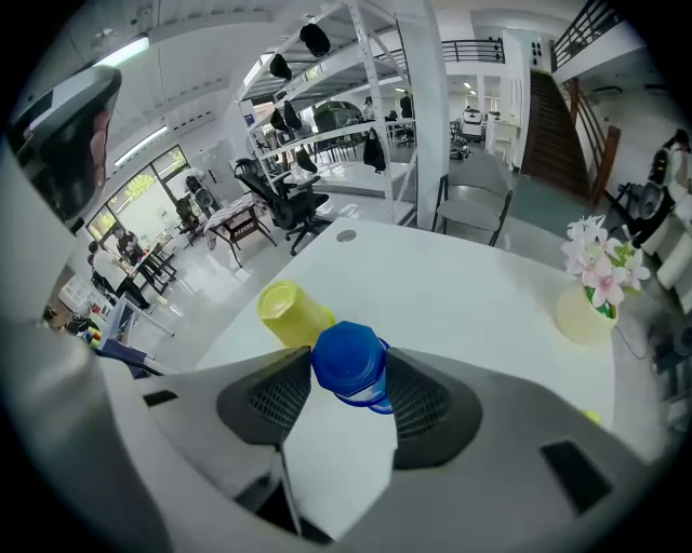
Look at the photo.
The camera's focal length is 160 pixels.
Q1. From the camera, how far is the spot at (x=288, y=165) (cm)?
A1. about 232.6 cm

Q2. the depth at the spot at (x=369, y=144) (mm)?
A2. about 864 mm

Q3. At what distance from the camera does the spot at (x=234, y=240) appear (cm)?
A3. about 177.7 cm

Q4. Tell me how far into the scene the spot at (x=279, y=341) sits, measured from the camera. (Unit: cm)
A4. about 27.7 cm

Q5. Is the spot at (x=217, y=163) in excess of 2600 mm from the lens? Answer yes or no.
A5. yes

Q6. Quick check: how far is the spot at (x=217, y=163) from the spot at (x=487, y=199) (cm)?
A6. about 584.6 cm

